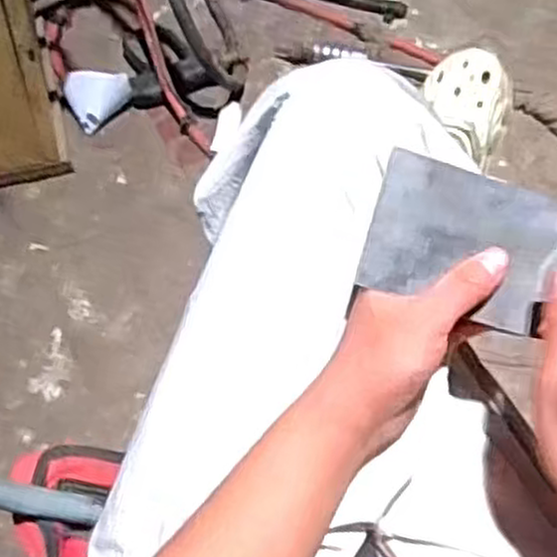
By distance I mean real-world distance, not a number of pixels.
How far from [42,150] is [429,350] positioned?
942mm

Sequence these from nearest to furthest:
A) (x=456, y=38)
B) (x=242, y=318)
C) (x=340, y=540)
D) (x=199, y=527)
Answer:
(x=199, y=527) < (x=340, y=540) < (x=242, y=318) < (x=456, y=38)

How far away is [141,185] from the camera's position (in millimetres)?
1222

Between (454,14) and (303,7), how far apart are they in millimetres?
274

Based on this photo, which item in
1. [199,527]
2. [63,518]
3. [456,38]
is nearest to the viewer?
[199,527]

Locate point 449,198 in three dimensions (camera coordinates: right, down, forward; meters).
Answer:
(0.089, -0.042, 0.407)

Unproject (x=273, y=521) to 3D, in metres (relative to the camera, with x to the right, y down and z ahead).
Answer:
(-0.003, 0.117, 0.375)

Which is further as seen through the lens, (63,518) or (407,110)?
(63,518)

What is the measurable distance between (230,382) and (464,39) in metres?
1.112

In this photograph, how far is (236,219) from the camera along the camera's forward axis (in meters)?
0.478

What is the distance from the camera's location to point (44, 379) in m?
1.047

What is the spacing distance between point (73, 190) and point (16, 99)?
177 mm

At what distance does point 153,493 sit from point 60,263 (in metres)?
0.773

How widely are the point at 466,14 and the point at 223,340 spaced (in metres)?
1.144

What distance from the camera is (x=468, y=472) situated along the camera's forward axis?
18.28 inches

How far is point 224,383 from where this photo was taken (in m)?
0.459

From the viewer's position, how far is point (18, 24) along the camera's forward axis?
3.341ft

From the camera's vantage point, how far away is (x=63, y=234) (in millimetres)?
1192

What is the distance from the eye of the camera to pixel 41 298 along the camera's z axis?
1.104 metres

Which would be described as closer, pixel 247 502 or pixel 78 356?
pixel 247 502

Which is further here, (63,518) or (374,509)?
(63,518)

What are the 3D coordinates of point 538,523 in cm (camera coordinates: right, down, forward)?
(16.1, 15.2, 48.5)

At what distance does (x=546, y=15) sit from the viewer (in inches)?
53.59
